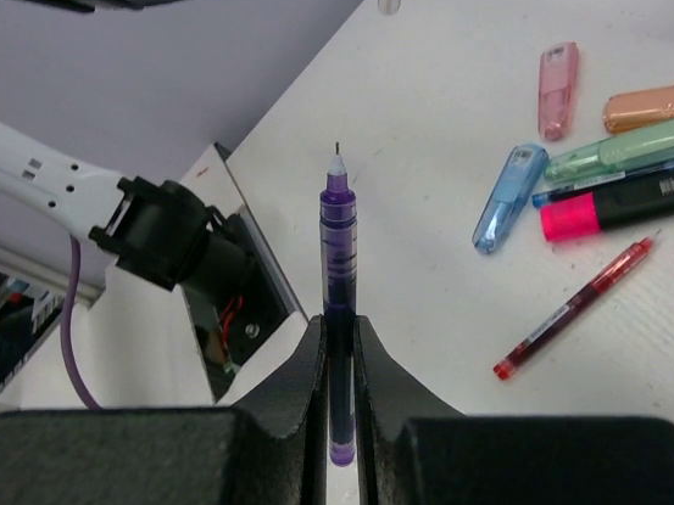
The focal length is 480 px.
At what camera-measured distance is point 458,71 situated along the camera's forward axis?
44.7 cm

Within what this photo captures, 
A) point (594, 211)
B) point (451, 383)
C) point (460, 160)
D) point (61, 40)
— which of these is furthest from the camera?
point (61, 40)

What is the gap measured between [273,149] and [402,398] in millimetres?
558

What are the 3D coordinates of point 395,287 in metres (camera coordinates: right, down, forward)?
(0.046, 0.028, 0.375)

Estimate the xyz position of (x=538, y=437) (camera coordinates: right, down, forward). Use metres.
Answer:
(0.014, 0.013, 0.032)

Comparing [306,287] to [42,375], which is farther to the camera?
[42,375]

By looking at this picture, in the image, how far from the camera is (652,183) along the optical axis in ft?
0.878

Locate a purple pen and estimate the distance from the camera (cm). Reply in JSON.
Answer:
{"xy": [338, 243], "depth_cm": 12.4}

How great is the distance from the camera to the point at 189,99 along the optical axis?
67.4cm

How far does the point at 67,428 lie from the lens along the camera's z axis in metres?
0.034

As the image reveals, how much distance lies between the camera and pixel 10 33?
559 mm

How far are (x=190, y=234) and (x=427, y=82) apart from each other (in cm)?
26.9

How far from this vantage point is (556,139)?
34.1 centimetres

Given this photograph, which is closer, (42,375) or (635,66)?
(635,66)

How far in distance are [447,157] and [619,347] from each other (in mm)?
209

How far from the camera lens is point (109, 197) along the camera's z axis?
1.319ft

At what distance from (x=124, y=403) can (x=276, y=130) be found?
381 mm

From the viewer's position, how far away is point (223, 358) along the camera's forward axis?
46.2 cm
